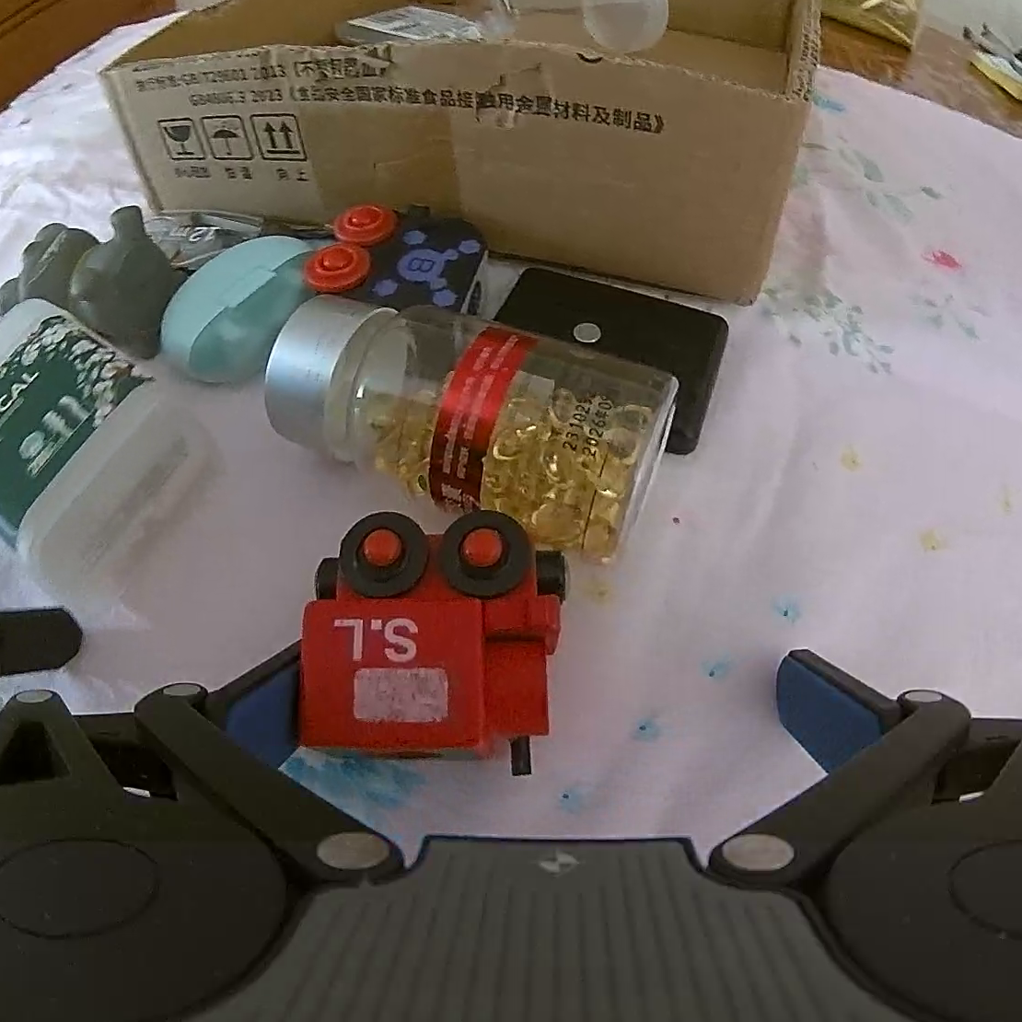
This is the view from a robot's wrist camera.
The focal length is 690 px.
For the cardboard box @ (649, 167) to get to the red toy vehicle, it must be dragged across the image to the left.
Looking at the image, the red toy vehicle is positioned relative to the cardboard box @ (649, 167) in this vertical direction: down.
